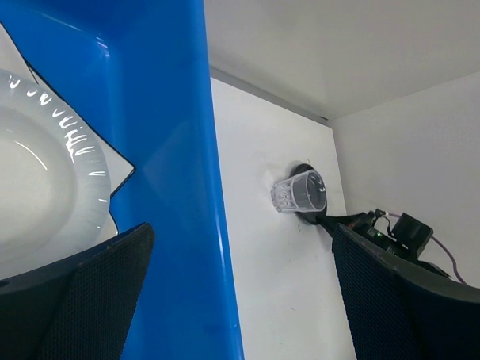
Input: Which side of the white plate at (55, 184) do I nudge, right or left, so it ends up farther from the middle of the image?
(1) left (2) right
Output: 2
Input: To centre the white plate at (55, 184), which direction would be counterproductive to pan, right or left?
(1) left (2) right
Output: 2
